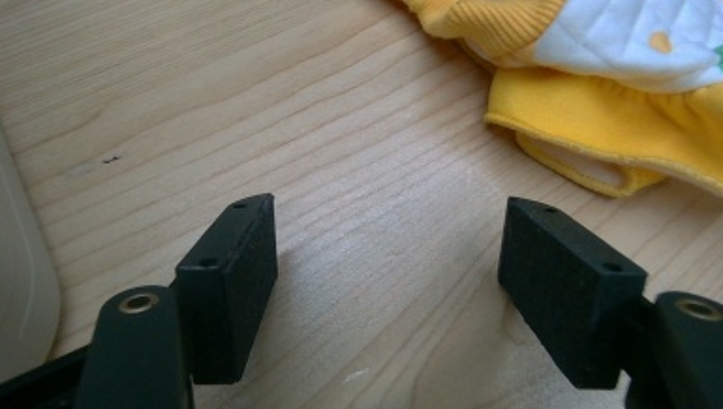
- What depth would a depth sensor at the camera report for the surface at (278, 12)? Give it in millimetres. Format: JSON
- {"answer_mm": 160}
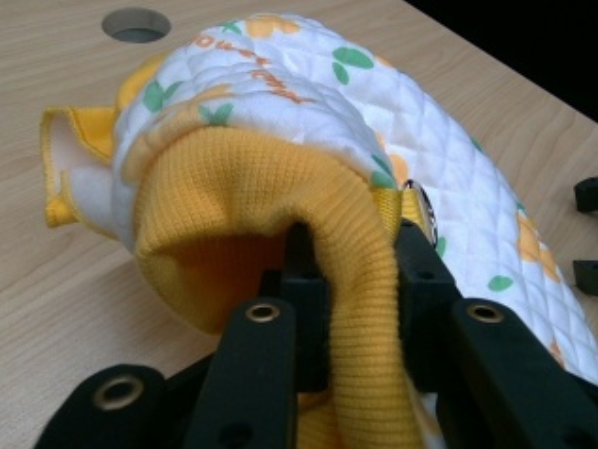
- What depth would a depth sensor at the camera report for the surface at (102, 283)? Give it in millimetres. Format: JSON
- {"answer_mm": 194}
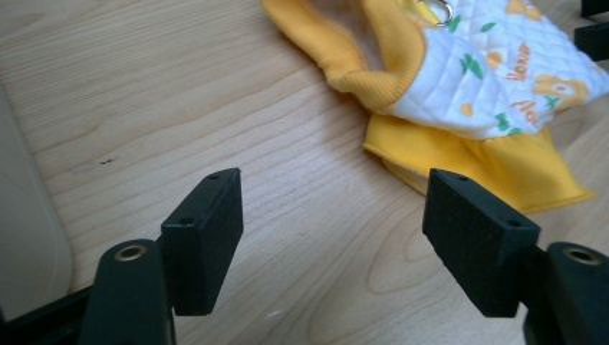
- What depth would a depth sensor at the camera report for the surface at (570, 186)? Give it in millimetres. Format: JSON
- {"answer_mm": 118}
